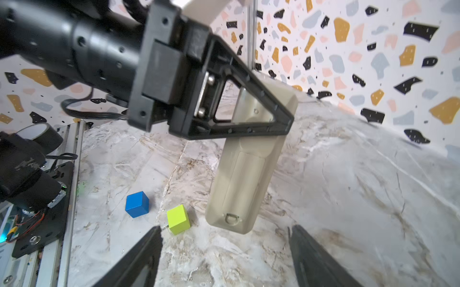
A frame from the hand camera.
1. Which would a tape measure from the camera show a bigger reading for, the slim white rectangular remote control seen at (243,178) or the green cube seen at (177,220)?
the green cube
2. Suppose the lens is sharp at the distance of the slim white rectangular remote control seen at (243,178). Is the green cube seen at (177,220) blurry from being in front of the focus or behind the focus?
behind the focus
